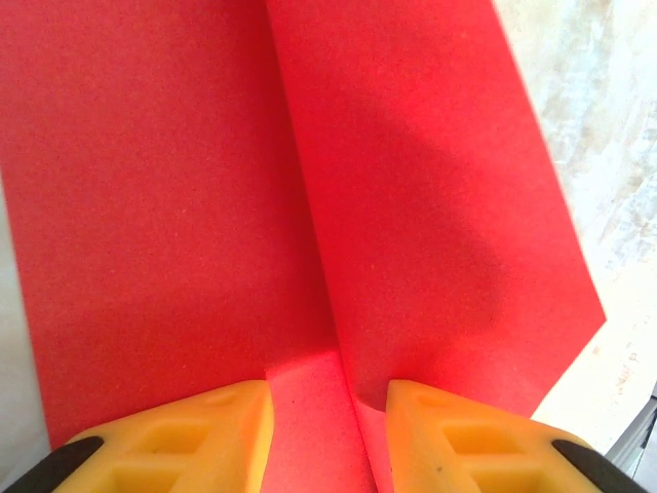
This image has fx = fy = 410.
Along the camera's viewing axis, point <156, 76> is 66 millimetres out.
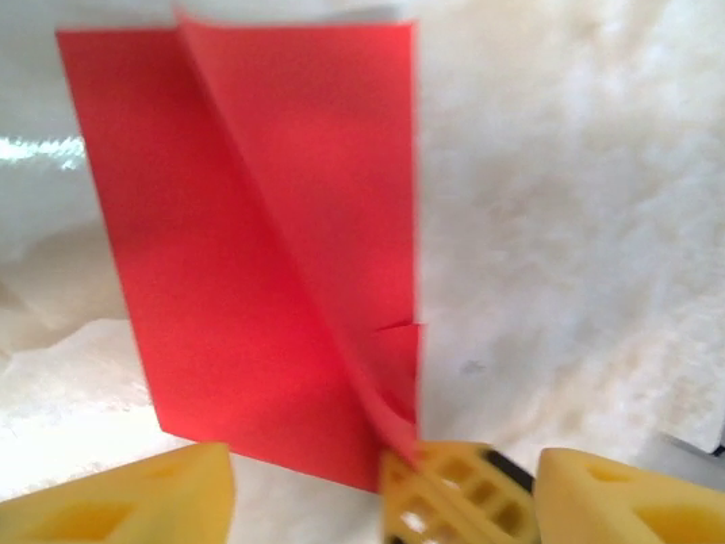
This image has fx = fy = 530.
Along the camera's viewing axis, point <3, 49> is 104 millimetres out.
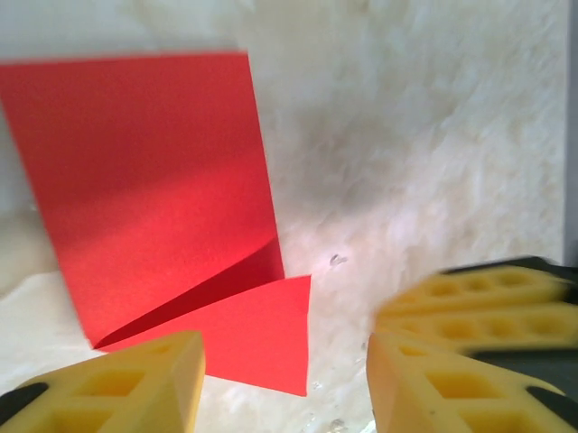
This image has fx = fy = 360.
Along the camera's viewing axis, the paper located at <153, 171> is 146 millimetres out.
